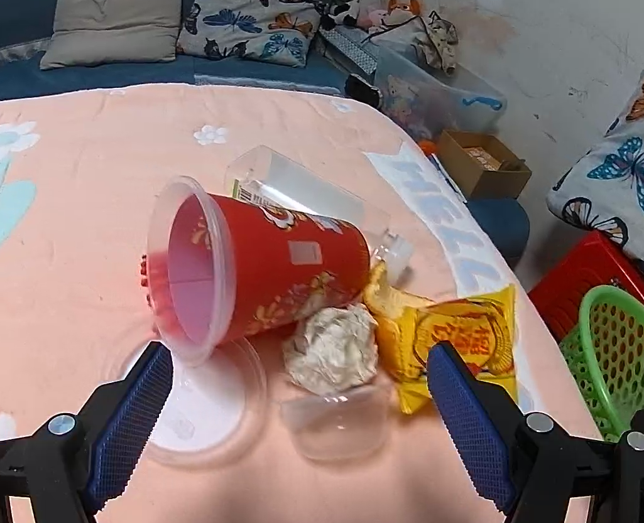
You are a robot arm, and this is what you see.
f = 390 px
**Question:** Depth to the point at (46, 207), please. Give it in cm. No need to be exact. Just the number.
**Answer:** 28

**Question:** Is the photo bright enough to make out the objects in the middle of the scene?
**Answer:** Yes, the scene is well lit and the central objects are easy to make out.

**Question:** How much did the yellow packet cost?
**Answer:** Can't tell from the photo.

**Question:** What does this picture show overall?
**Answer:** A two-fingered gripper faces a small pile of items on a pink surface, including a tipped red cup, a clear bottle, a crumpled wad and a yellow packet, with cushions and baskets around it.

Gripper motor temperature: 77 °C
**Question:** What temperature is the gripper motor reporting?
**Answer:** The gripper motor is reporting 77 °C.

